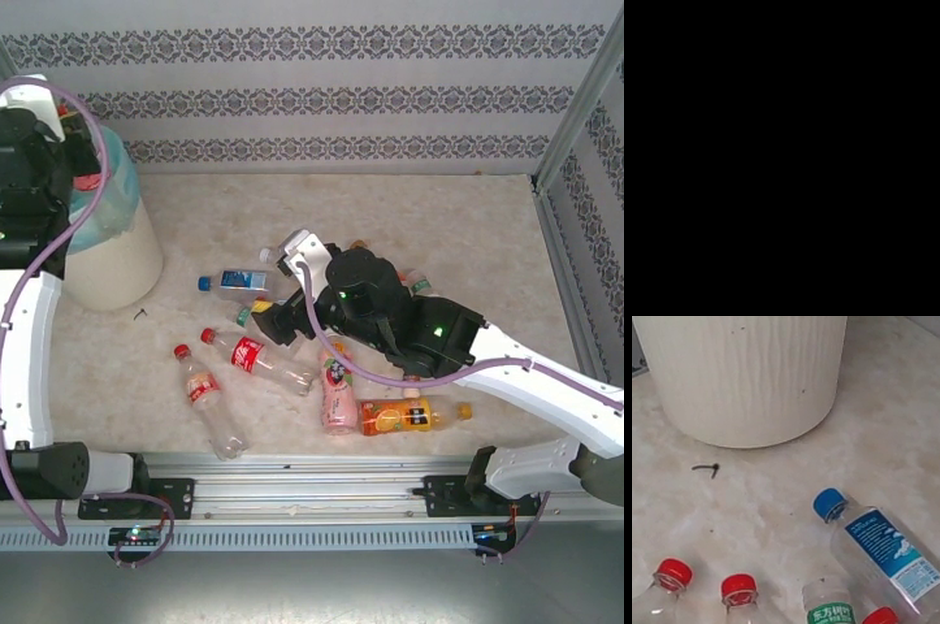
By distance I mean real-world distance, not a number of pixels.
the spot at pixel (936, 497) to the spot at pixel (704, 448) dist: 27 centimetres
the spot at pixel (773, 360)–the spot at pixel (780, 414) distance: 7 centimetres
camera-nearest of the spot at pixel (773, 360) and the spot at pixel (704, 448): The spot at pixel (773, 360)
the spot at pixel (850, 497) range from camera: 54 centimetres
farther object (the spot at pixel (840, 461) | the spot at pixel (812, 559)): The spot at pixel (840, 461)
